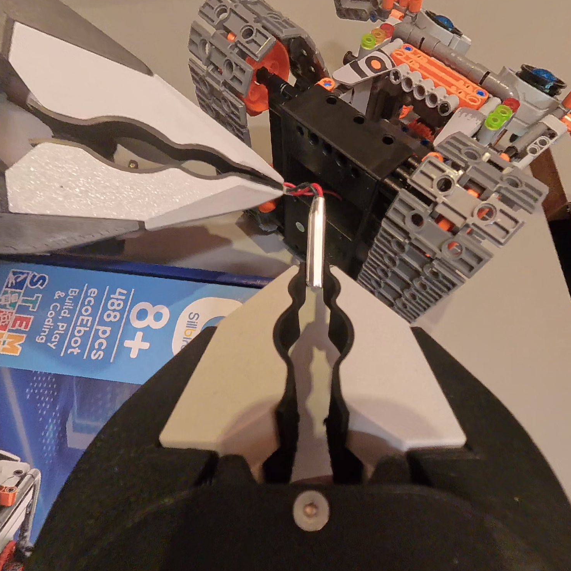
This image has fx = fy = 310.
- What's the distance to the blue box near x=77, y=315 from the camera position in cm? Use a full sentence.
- From the viewpoint of this photo, the blue box near x=77, y=315 is 18.5 cm away.
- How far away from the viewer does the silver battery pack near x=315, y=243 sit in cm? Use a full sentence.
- From where the picture was taken, the silver battery pack near x=315, y=243 is about 13.2 cm away.
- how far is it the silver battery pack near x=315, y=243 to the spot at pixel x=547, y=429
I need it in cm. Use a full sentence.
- In the real scene, the silver battery pack near x=315, y=243 and the spot at pixel x=547, y=429 are separated by 19.8 cm, point to point.
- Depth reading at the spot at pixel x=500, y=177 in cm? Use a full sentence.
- From the lens, the spot at pixel x=500, y=177 is about 9.5 cm away.
